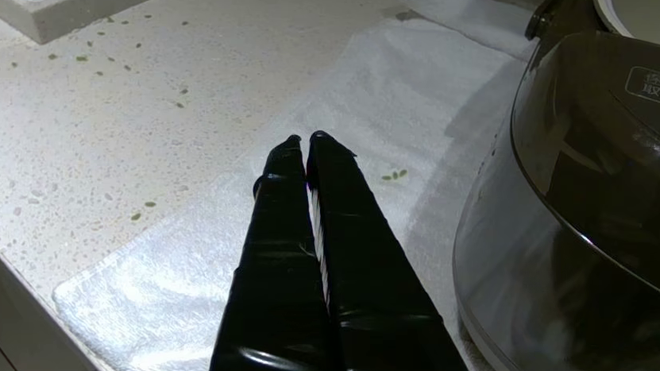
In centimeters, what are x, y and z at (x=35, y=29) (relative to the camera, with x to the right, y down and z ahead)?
(-32.7, -17.2, 53.4)

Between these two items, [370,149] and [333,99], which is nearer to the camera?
[370,149]

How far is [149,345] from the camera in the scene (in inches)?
12.29

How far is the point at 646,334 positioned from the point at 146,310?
26.9 centimetres

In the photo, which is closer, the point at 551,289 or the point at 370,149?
the point at 551,289

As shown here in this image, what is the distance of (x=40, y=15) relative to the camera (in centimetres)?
52.9

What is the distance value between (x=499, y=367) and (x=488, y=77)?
0.34 metres

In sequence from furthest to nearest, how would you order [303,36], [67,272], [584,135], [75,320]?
[303,36], [67,272], [75,320], [584,135]

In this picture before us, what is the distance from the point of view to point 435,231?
40.4 centimetres

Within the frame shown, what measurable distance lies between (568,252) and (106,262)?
29.0 centimetres

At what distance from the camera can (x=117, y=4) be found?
0.60m

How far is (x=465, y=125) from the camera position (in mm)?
499

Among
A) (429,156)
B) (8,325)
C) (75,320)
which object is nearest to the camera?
(75,320)

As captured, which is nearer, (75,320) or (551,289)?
(551,289)

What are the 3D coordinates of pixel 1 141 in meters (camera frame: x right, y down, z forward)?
(-0.296, -0.039, 0.433)

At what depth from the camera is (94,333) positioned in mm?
314

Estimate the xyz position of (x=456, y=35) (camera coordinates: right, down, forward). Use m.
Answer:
(0.139, -0.169, 0.597)

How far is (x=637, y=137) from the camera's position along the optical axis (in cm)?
19.8

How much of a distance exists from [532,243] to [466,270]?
0.227 ft

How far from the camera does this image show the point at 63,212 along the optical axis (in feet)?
1.27

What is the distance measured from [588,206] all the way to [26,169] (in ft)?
1.35

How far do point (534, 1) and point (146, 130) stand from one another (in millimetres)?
483

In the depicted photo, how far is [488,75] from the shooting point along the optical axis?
1.815 feet
